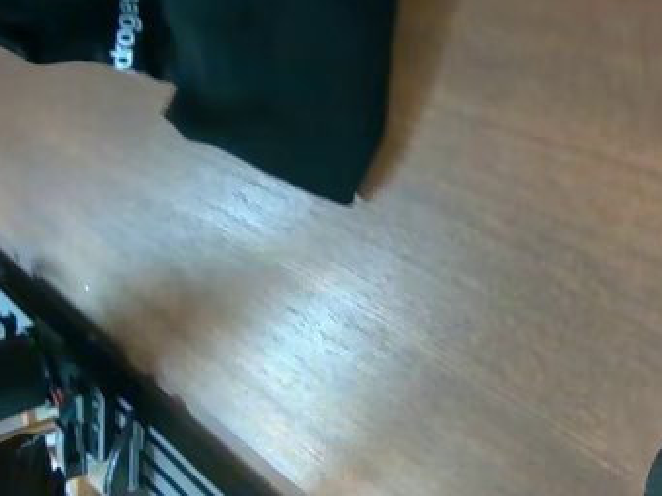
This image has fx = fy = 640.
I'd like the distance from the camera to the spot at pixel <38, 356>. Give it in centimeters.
Looks like 51 cm.
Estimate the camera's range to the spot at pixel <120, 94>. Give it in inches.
17 in from the camera.
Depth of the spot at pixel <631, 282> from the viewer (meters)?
Depth: 0.21 m.
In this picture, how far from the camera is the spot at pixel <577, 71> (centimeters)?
It's about 21 cm away.
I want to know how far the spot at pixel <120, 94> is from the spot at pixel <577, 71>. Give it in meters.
I'd say 0.31 m.
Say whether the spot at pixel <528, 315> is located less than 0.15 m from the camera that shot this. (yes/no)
no
